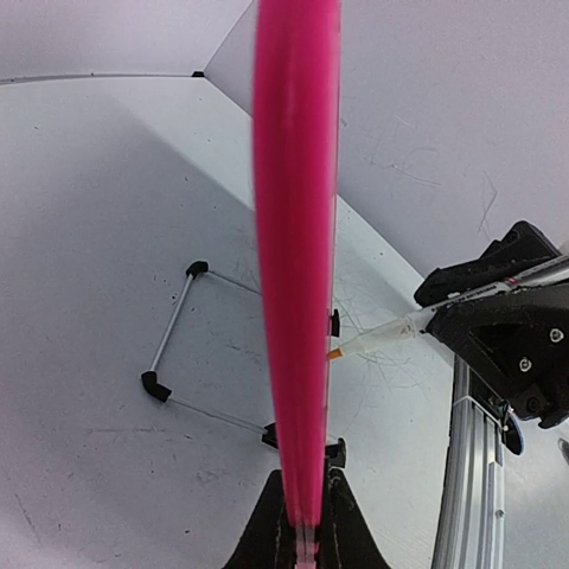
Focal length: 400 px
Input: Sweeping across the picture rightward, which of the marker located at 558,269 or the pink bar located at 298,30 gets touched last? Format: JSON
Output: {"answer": "the marker"}
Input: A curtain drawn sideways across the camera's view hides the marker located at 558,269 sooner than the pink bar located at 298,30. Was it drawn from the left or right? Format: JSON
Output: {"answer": "right"}
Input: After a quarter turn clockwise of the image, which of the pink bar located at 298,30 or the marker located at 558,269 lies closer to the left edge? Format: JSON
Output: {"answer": "the marker"}
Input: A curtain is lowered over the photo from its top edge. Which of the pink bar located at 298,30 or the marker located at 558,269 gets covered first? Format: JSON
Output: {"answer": "the pink bar"}
